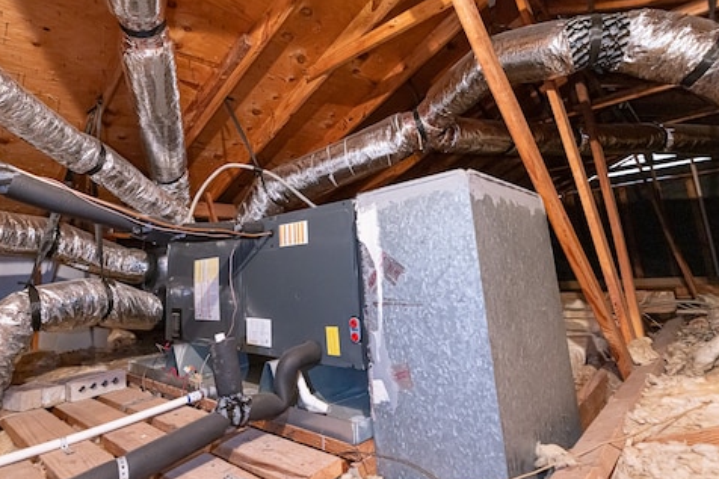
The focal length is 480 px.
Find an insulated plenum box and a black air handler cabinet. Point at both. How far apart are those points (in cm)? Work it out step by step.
Insulated plenum box: pixel (464, 334), depth ≈ 102.9 cm
Black air handler cabinet: pixel (274, 287), depth ≈ 143.0 cm
Offset across the image ≈ 43.4 cm
Depth offset = 143.0 - 102.9 = 40.1 cm
Distance = sqrt(offset across the image^2 + depth offset^2) = sqrt(43.4^2 + 40.1^2) = 59.1 cm
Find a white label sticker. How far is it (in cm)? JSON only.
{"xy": [207, 289], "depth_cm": 167.5}
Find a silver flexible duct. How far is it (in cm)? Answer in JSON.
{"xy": [12, 339], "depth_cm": 161.9}
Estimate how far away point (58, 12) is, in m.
1.747
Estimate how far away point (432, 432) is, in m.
1.056
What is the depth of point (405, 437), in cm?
109.5
